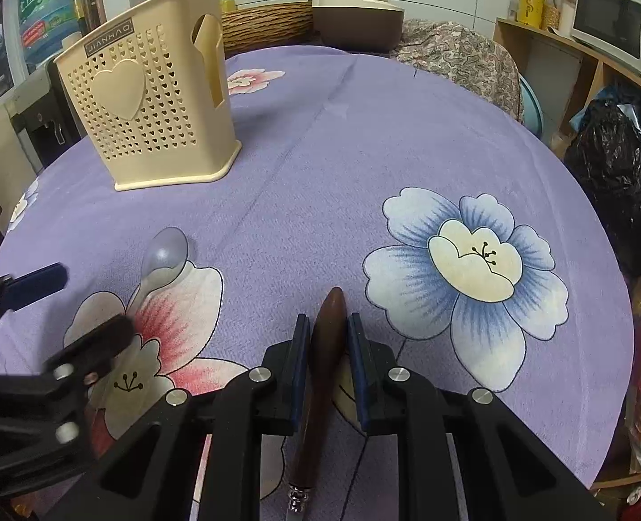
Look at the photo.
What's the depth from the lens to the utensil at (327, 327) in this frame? about 4.6 in
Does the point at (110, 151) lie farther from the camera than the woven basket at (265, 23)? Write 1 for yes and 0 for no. 0
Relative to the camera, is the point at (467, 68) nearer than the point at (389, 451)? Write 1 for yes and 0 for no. 0
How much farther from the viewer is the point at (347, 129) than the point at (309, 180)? about 1.7 in
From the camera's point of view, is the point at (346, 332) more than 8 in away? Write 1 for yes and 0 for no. 0
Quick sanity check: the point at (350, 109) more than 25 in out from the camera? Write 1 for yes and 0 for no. 0
